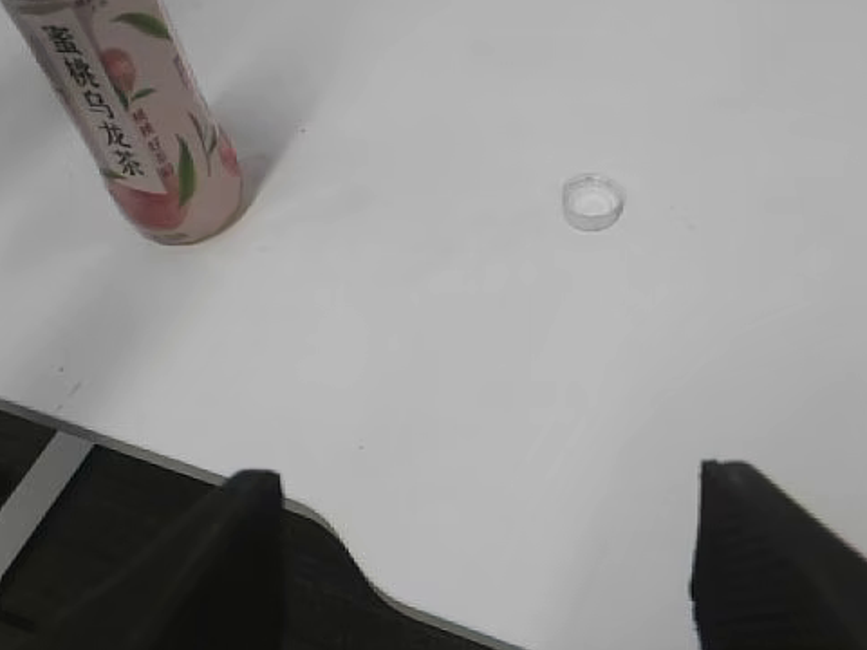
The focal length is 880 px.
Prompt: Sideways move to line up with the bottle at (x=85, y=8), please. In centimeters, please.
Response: 15.1 centimeters to the left.

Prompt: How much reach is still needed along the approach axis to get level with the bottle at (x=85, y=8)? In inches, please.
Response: Roughly 10.6 inches.

